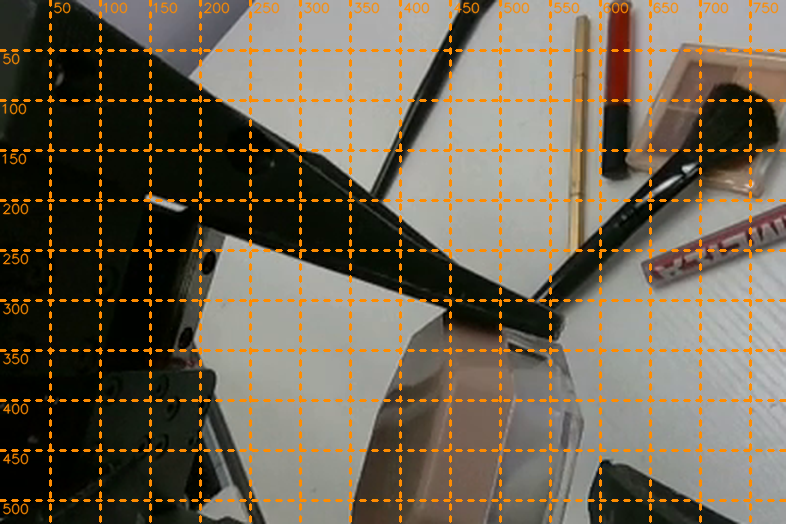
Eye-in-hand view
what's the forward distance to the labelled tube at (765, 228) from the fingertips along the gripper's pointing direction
19.0 cm
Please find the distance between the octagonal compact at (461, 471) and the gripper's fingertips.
1.9 cm
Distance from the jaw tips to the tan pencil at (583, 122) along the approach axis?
29.3 cm
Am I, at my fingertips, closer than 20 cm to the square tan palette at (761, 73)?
No
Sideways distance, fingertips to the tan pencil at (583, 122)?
Right 11.6 cm
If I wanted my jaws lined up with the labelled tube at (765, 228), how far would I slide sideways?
Right 17.7 cm
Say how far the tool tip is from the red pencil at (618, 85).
33.2 cm
